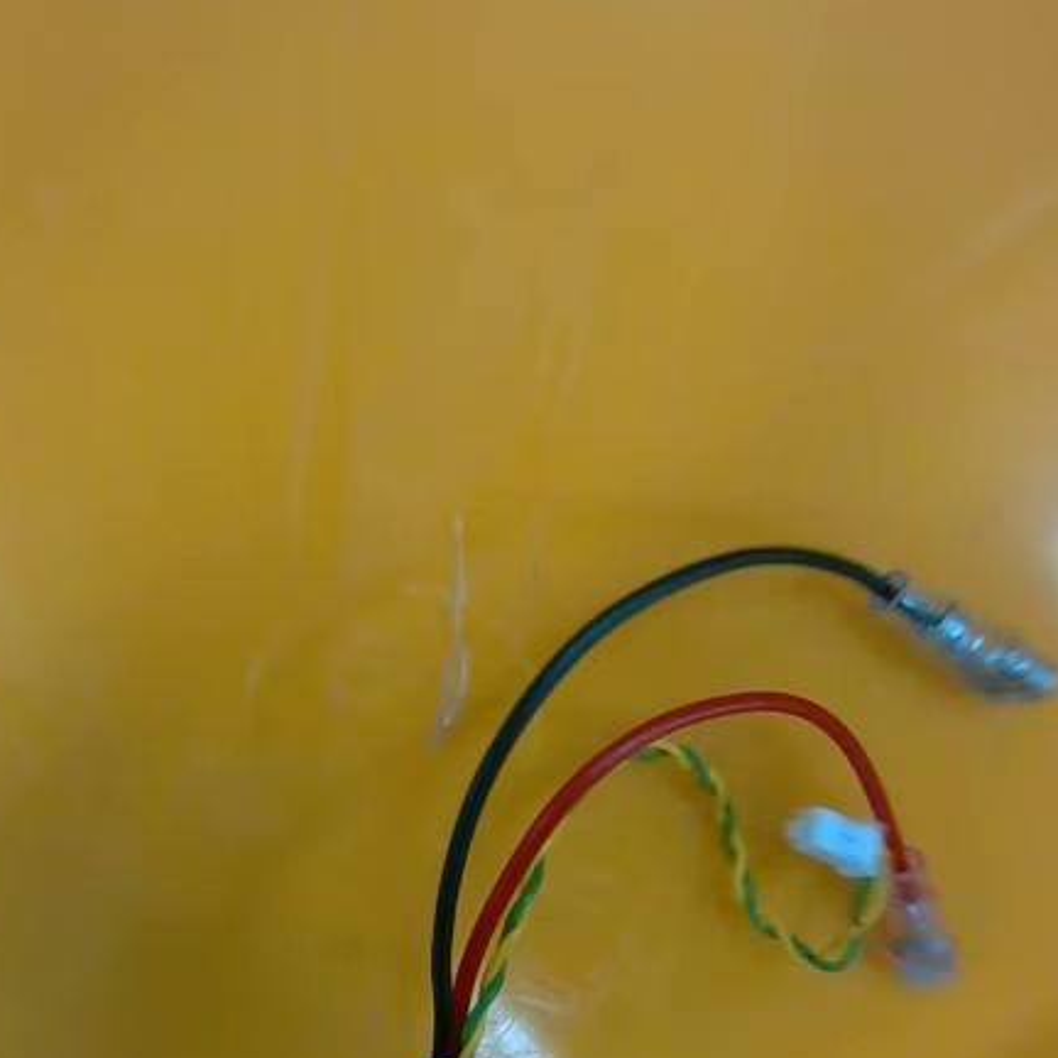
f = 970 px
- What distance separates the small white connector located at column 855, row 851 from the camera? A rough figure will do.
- Approx. 12 centimetres.
